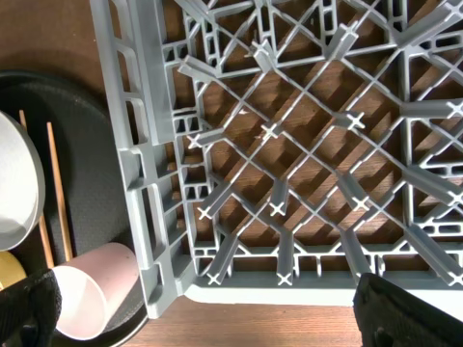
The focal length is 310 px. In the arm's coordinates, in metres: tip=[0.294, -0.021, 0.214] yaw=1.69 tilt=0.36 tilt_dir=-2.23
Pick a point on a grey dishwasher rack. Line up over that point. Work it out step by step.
Grey dishwasher rack: pixel (141, 193)
Spot straight below the gripper: (264, 172)
Gap right in the image ≈ -0.088 m
Gap up in the image ≈ -0.009 m
Image right, in the arm's axes = (cos(yaw), sin(yaw)) = (cos(1.69), sin(1.69)) = (-0.119, 0.993)
Image up, in the arm's axes = (-sin(yaw), cos(yaw)) = (-0.993, -0.119)
Move = gap right * image right + gap up * image up = -0.088 * (-0.119, 0.993) + (-0.009) * (-0.993, -0.119) = (0.019, -0.086) m
Target = tip + move = (0.294, -0.021) + (0.019, -0.086) = (0.313, -0.107) m
Distance to move = sqrt(0.019^2 + (-0.086)^2) = 0.088 m
Already lined up (within 0.02 m)? 0.088 >= 0.02, so no
